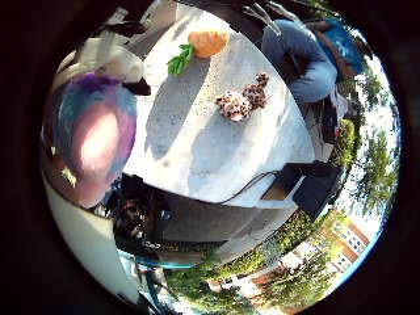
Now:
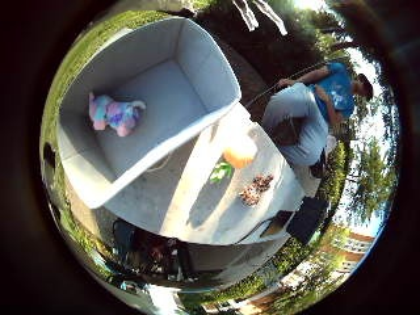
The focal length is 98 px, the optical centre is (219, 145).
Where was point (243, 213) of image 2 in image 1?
[229, 146]
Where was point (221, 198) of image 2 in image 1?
[189, 108]
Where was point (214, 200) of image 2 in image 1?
[179, 108]
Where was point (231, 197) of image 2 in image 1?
[207, 110]
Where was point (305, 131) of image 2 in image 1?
[311, 70]
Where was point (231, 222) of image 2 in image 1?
[213, 159]
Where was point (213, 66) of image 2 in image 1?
out of view
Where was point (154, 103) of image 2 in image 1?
out of view
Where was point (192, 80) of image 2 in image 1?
out of view
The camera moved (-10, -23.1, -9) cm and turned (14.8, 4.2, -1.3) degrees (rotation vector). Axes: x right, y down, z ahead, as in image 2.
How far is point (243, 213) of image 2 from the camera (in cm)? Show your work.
Match in image 1: (229, 146)
Lens distortion: too large to triangulate
Depth by eye ≈ 39.8 cm
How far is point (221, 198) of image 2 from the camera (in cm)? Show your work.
Match in image 1: (189, 108)
Lens distortion: too large to triangulate
Depth by eye ≈ 34.0 cm
